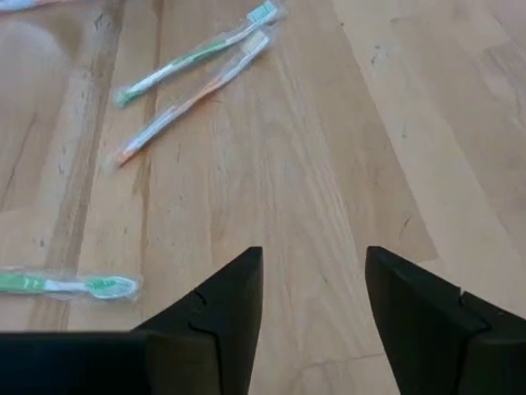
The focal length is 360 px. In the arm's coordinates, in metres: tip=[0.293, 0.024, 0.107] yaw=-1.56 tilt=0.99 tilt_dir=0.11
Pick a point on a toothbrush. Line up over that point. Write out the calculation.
Toothbrush: at (114, 286)
Spot straight below the gripper: (326, 345)
Error right in the picture ≈ -0.128 m
Error up in the picture ≈ 0.034 m
Picture right, in the arm's axes = (cos(yaw), sin(yaw)) = (cos(-1.56), sin(-1.56)) = (0.011, -1.000)
Picture up, in the arm's axes = (-sin(yaw), cos(yaw)) = (1.000, 0.011)
Move = error right × picture right + error up × picture up = -0.128 × (0.011, -1.000) + 0.034 × (1.000, 0.011) = (0.033, 0.128) m
Target = tip + move = (0.293, 0.024) + (0.033, 0.128) = (0.326, 0.152) m
Distance to move = √(0.033² + 0.128²) = 0.132 m
Already lined up (within 0.02 m)? 0.132 ≥ 0.02, so no
